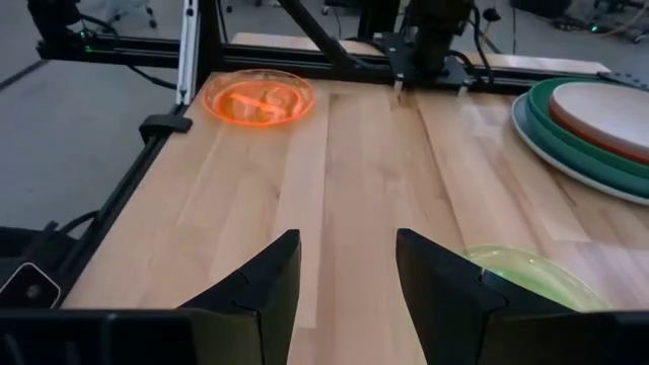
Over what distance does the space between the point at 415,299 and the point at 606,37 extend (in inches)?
174.89

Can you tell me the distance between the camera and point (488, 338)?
0.060 metres

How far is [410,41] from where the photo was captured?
22.28 inches

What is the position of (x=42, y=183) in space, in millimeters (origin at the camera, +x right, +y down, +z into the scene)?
(-1218, -9, 1418)

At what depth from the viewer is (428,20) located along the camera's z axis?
0.484m

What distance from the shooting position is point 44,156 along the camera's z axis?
154.0cm

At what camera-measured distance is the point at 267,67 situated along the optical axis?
51.9cm

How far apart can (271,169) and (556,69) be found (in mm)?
581

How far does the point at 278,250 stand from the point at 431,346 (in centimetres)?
4.6

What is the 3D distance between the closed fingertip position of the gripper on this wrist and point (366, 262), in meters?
0.189

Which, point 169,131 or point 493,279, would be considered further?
point 169,131

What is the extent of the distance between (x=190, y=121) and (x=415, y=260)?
394 millimetres

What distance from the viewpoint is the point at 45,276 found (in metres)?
0.225

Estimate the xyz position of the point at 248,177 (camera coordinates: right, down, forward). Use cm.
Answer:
(-8.0, -0.8, 35.8)

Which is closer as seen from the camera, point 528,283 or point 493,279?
point 493,279

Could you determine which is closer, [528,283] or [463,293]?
[463,293]

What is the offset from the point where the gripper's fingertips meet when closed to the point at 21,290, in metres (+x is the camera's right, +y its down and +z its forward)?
(-0.204, 0.049, 0.101)

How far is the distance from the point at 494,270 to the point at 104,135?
1909 mm

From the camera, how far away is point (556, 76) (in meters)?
0.569

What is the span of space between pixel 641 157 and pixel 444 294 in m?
0.410

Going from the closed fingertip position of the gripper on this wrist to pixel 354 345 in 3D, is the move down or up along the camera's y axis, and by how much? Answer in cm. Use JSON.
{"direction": "down", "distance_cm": 9.7}

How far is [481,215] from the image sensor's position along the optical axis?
0.339m

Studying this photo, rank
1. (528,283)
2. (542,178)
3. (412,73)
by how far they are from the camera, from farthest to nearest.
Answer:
(412,73)
(542,178)
(528,283)

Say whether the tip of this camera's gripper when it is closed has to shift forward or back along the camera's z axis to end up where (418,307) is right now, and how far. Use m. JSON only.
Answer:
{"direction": "back", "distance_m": 0.019}

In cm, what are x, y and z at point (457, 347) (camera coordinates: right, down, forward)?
(2.9, 3.5, 7.0)

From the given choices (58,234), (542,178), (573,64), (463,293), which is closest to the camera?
(463,293)

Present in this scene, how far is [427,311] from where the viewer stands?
0.277ft
